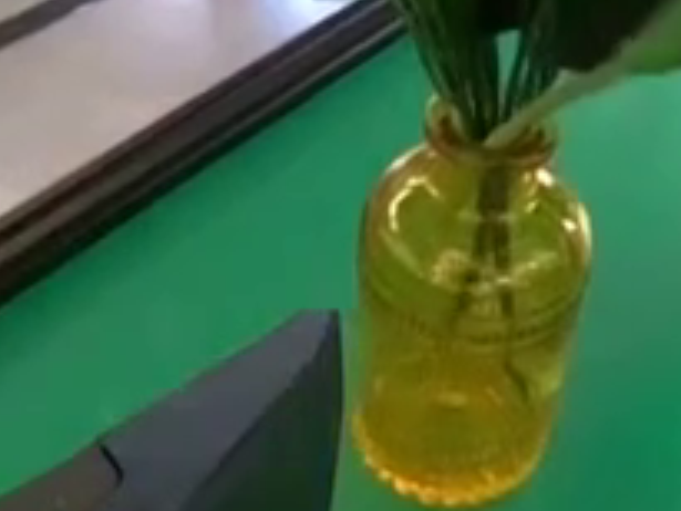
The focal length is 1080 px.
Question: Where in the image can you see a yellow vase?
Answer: column 473, row 313

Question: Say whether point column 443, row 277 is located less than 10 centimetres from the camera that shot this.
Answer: No

